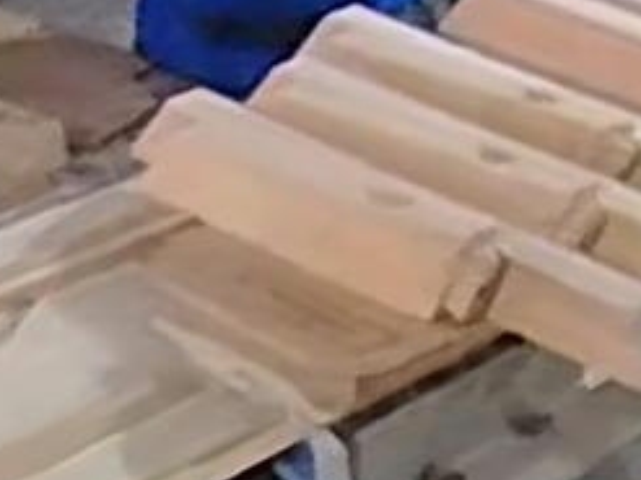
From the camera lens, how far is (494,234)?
3.337 feet

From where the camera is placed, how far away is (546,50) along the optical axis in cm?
131.9

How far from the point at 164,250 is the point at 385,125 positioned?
15.4 centimetres

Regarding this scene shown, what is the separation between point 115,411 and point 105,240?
19.9cm

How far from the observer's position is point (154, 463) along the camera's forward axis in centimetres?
96.5

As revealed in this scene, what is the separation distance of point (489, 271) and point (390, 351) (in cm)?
7.0

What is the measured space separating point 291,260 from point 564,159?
0.569 feet

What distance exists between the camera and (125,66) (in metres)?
1.816

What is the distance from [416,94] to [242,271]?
0.165m

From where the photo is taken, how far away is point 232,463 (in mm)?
978

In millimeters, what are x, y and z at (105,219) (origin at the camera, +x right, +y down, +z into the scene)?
(-133, -13, 1159)

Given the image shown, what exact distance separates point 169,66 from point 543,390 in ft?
2.137

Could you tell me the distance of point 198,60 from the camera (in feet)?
5.765

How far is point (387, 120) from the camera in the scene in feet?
3.784

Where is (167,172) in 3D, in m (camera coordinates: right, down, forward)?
(-0.099, -0.044, 1.216)

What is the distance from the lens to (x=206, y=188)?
1.183 metres

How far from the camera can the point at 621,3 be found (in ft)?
4.234

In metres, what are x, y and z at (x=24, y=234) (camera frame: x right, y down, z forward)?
(-0.187, -0.003, 1.181)
